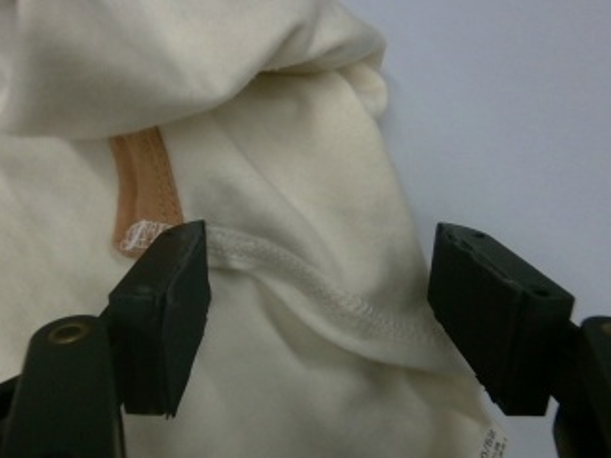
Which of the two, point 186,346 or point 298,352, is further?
point 298,352

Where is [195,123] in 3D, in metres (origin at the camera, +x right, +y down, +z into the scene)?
(-0.030, -0.029, 0.111)

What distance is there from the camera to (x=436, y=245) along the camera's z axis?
9.5 centimetres

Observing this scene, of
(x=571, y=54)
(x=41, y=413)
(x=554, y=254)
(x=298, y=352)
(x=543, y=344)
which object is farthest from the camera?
(x=571, y=54)

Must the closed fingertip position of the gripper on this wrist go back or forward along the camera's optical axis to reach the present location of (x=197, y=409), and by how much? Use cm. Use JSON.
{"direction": "back", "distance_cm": 2.3}

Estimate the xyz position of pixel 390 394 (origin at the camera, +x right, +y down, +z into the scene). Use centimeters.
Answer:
(2.0, 3.8, 9.7)

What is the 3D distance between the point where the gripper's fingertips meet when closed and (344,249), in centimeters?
1.2

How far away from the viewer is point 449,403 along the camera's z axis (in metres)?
0.097

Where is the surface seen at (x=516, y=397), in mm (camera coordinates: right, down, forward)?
(36, 29, 73)

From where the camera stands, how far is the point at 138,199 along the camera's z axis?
0.101 metres

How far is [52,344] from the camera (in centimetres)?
5.7

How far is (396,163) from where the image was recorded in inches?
4.86

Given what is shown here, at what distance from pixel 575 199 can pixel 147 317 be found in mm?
134

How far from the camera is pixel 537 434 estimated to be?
97 mm

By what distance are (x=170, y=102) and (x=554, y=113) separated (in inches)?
4.99

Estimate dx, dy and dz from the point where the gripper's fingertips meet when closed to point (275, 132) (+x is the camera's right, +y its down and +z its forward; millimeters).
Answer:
(-11, -35, 1)

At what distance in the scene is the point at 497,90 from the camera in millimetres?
144

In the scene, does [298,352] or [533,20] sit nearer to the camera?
[298,352]

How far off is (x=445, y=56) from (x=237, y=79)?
0.267 feet

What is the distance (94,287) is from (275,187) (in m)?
0.050

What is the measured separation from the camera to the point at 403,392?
9.7cm

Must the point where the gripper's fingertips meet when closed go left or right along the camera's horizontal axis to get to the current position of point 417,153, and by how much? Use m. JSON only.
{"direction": "right", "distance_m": 0.031}

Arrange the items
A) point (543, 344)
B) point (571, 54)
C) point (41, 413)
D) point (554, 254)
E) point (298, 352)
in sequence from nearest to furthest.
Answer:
point (41, 413) < point (543, 344) < point (298, 352) < point (554, 254) < point (571, 54)

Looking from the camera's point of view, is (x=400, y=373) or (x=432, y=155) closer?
(x=400, y=373)

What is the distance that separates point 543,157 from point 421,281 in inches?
2.77

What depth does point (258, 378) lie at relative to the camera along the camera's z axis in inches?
3.69

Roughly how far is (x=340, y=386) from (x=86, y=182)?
7.9 cm
